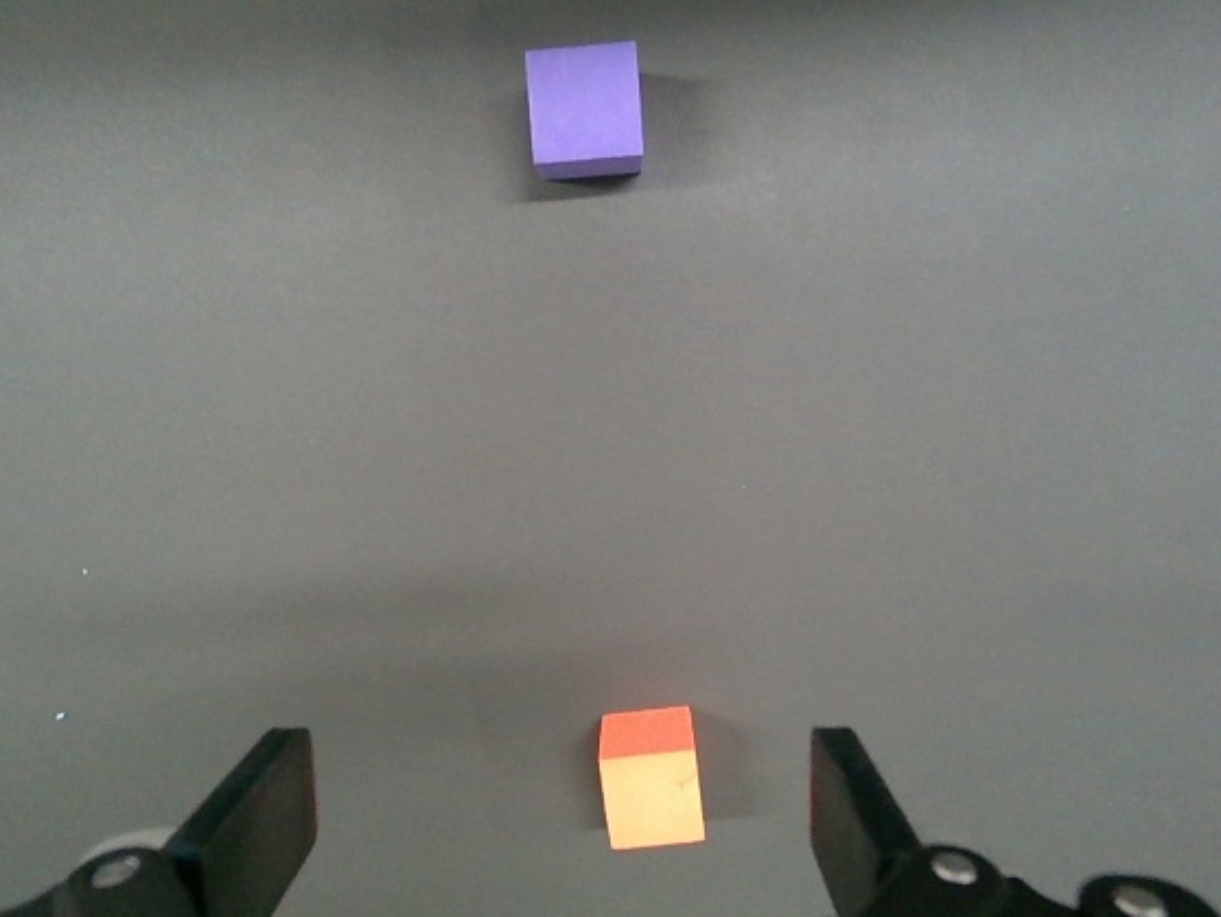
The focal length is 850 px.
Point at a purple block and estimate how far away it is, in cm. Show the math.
Position in the image: (583, 88)
Edges: (531, 115), (640, 107)
Size in pixels = √((640 − 531)² + (115 − 107)²) = 109 px
Physical size ≈ 5.9 cm
Distance = focal length × physical size / size in pixels = 850 × 5.9 / 109 = 46.0 cm
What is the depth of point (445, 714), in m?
0.584
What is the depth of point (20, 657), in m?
0.591
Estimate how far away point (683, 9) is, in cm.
49.9
